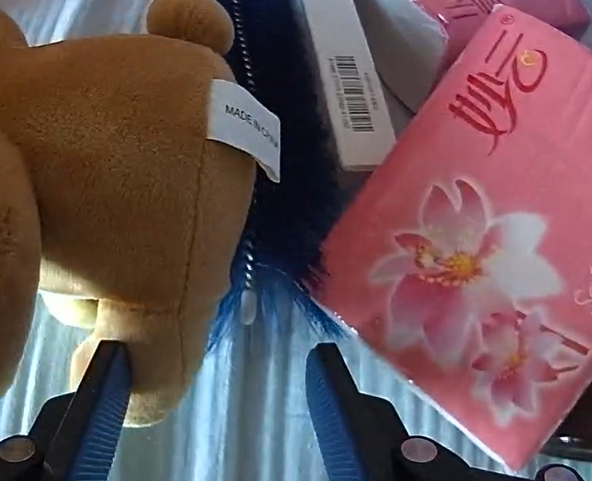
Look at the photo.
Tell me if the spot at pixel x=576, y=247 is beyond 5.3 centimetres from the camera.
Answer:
Yes.
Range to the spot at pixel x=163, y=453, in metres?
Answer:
Approx. 0.154 metres.
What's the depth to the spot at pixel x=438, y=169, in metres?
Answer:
Approx. 0.129 metres.
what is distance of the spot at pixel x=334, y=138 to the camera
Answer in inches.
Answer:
Approx. 6.5 inches.
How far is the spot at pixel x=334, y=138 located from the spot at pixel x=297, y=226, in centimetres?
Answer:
Approx. 3.7 centimetres.
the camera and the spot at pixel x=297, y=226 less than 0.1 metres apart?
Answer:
No.
